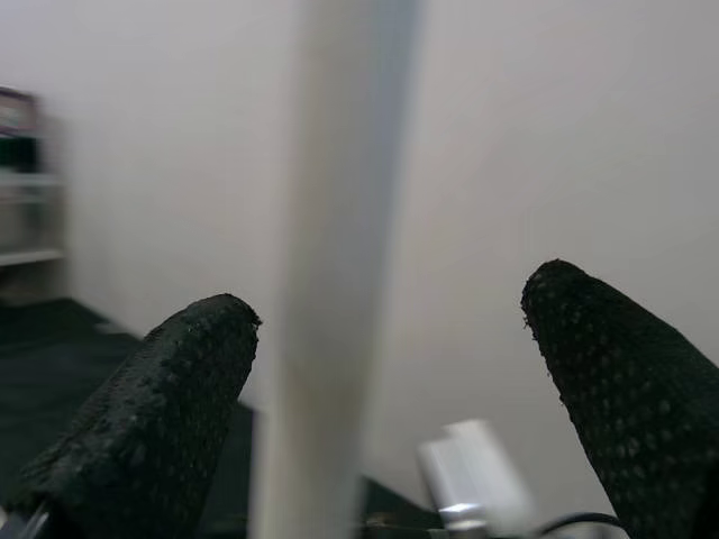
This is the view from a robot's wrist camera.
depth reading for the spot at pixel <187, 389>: 69 mm
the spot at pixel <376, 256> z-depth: 86 mm
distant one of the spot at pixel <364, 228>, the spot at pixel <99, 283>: the spot at pixel <99, 283>
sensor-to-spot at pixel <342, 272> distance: 82 mm
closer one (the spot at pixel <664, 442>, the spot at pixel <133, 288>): the spot at pixel <664, 442>
